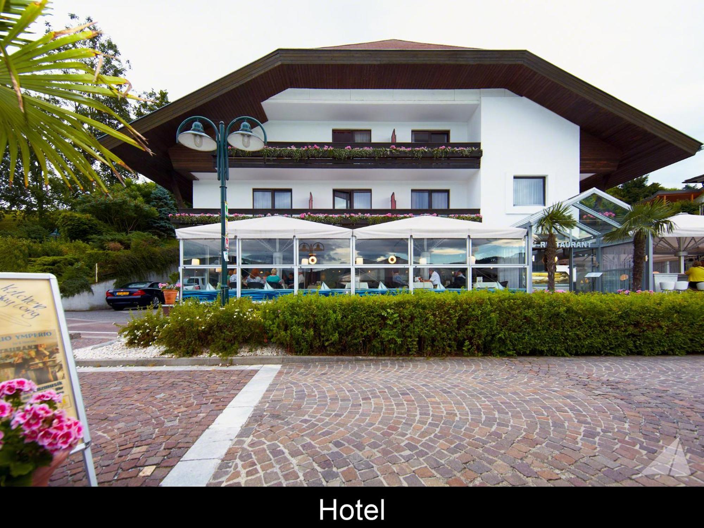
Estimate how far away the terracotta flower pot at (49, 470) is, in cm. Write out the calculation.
Edges: (62, 450), (36, 486)
Physical size: about 23.9 cm
Size in the image = sqrt((62 - 36)^2 + (486 - 450)^2) = 44 px
Focal length: about 280 px
Distance = focal length * physical size / size in the image = 280 * 23.9 / 44 = 152.1 cm
